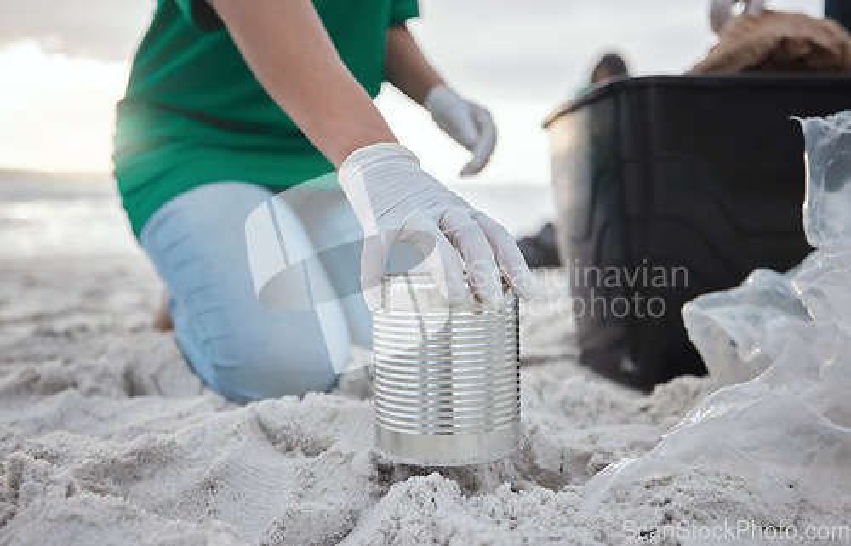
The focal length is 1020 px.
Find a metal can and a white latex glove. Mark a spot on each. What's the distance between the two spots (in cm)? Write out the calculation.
Metal can: at (445, 376), depth ≈ 70.3 cm
White latex glove: at (428, 228), depth ≈ 74.2 cm
Gap in the image plane ≈ 10.5 cm
Depth gap = 74.2 − 70.3 = 3.9 cm
Total distance = √(gap in the image plane² + depth gap²) = √(10.5² + 3.9²) = 11.2 cm
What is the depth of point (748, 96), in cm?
98.2
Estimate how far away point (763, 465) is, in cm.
70.7
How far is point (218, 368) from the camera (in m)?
0.98
